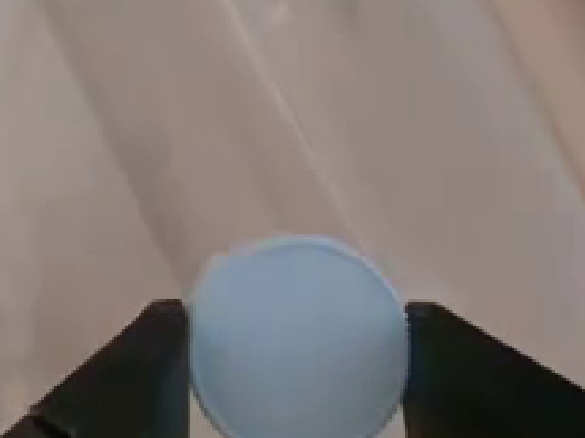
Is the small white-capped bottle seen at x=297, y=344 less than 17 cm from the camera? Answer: Yes
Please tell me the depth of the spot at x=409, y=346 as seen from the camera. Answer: 10.4 cm
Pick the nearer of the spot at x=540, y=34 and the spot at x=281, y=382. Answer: The spot at x=281, y=382
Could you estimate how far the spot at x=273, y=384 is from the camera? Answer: 10.3 cm
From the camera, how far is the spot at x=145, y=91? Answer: 19.8 cm
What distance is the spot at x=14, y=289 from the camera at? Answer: 19.0 cm
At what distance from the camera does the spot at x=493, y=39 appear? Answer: 21.4 cm
